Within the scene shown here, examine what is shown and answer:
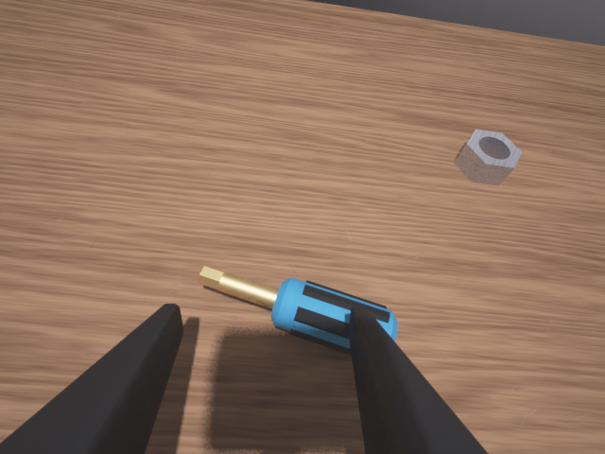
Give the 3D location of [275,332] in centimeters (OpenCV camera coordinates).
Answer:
(-1.2, 4.8, 15.8)

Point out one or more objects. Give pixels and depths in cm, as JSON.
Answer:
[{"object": "screwdriver", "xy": [302, 306], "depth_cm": 14.3}, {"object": "nut", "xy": [482, 163], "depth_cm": 21.4}]

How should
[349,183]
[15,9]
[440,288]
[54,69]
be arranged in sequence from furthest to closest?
1. [15,9]
2. [54,69]
3. [349,183]
4. [440,288]

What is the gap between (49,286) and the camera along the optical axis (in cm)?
15.8

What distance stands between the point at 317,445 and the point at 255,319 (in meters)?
0.057

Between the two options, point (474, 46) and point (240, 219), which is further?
point (474, 46)

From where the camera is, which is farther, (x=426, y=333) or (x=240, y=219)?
(x=240, y=219)

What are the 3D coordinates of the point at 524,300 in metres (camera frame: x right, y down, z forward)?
(0.117, 0.039, 0.182)

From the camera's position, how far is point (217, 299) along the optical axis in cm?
16.3

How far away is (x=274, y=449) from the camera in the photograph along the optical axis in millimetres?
133

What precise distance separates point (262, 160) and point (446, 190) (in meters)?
0.118

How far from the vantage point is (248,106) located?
9.52 inches

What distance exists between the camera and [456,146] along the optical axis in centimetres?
24.4

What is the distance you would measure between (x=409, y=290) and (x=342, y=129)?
0.122 metres

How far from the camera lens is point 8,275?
15.8 cm

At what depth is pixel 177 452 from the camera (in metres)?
0.129

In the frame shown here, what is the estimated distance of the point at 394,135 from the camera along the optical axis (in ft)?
0.797

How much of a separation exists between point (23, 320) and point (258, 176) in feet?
0.431
